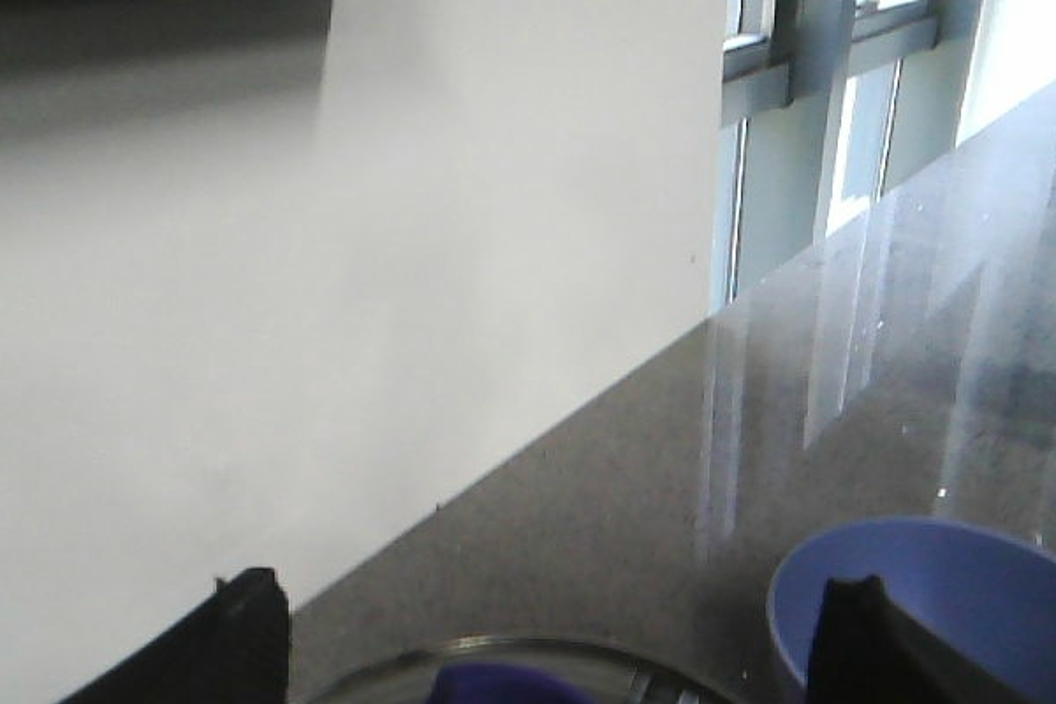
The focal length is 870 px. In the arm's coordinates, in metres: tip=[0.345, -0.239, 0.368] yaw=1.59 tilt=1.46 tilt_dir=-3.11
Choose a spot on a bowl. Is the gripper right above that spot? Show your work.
Bowl: pixel (991, 594)
Going straight down, the gripper lands: below the picture
Error right in the picture ≈ 0.198 m
Error up in the picture ≈ 0.232 m
Picture right, in the arm's axes = (cos(yaw), sin(yaw)) = (cos(1.59), sin(1.59)) = (-0.019, 1.000)
Picture up, in the arm's axes = (-sin(yaw), cos(yaw)) = (-1.000, -0.019)
Move = error right × picture right + error up × picture up = 0.198 × (-0.019, 1.000) + 0.232 × (-1.000, -0.019) = (-0.236, 0.194) m
Goal = tip + move = (0.345, -0.239) + (-0.236, 0.194) = (0.109, -0.045) m
Length of the move = √((-0.236)² + 0.194²) = 0.306 m
Lined up (within 0.02 m)? 0.306 ≥ 0.02, so no
